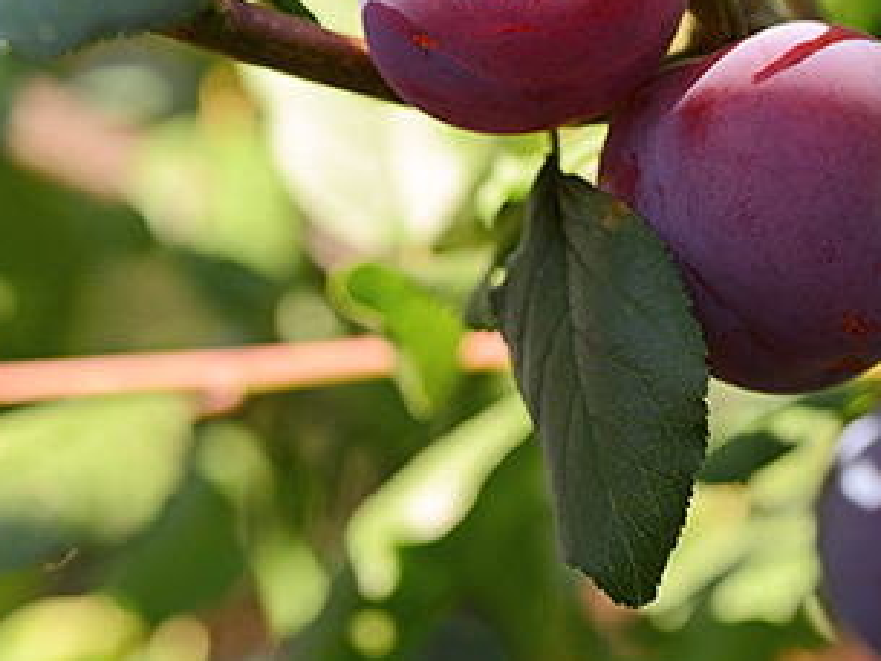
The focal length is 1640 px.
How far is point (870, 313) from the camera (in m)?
0.219
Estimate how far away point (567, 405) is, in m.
0.216
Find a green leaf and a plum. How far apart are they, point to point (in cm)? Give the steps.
Green leaf: at (605, 379), depth ≈ 21.4 cm
Plum: at (798, 200), depth ≈ 21.4 cm
Offset across the image ≈ 3.4 cm
Depth offset = 21.4 - 21.4 = 0.0 cm
Total distance = √(offset across the image² + depth offset²) = √(3.4² + 0.0²) = 3.4 cm
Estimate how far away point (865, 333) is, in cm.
22.1
